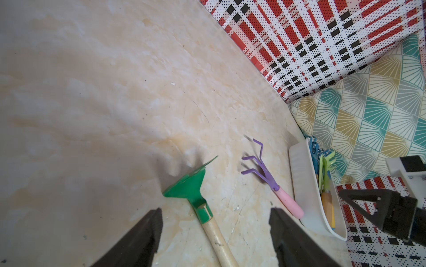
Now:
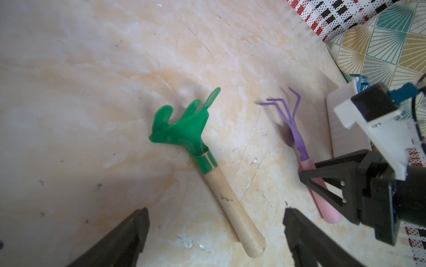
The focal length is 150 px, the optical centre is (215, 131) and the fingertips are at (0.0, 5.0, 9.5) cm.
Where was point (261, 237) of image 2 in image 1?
out of view
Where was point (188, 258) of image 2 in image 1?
out of view
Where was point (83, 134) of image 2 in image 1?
[117, 193]
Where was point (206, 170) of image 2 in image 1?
[204, 220]
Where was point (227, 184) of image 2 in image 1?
[219, 232]
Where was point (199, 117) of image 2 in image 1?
[199, 174]
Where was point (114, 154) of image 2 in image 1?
[138, 208]
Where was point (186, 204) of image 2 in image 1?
[187, 250]
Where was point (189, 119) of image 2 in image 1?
[192, 177]
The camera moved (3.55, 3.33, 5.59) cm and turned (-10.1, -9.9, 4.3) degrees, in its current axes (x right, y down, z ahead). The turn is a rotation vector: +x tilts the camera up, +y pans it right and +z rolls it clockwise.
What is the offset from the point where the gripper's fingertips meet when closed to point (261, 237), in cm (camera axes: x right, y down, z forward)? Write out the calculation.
Same point in image 1: out of view, so can't triangulate
Estimated depth ~ 14.4 cm
Right of the camera ~ 4.5 cm
Down from the camera ~ 9.5 cm
Offset = (right, down, depth) - fingertips = (4.5, 9.5, 14.4) - (0.0, 5.0, 9.5) = (4.5, 4.5, 4.9) cm
Would closing now pinch that exact spot? no
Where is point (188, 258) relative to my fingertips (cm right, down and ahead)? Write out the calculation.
Same point in image 1: out of view, so can't triangulate
Estimated depth ~ 13.1 cm
Right of the camera ~ -2.4 cm
Down from the camera ~ 10.4 cm
Offset = (right, down, depth) - fingertips = (-2.4, 10.4, 13.1) - (0.0, 5.0, 9.5) = (-2.4, 5.4, 3.6) cm
Would closing now pinch that exact spot? no
